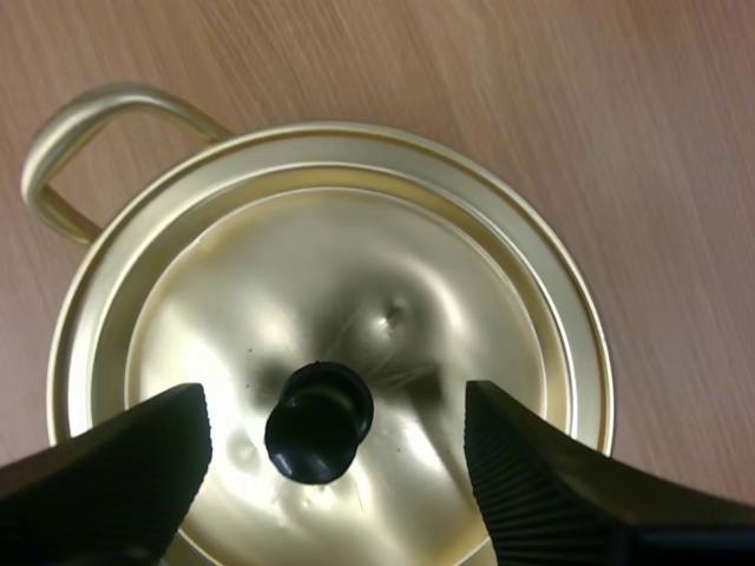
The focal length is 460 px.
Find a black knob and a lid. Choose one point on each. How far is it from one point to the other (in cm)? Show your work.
Black knob: pixel (321, 419), depth: about 11.7 cm
Lid: pixel (355, 247), depth: about 14.8 cm
Offset in the image plane: about 4.7 cm
Depth offset = 14.8 - 11.7 = 3.1 cm
Straight-line distance = sqrt(offset in the image plane^2 + depth offset^2) = sqrt(4.7^2 + 3.1^2) = 5.6 cm
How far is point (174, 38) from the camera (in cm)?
20.5
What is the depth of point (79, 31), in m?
0.207
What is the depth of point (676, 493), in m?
0.061
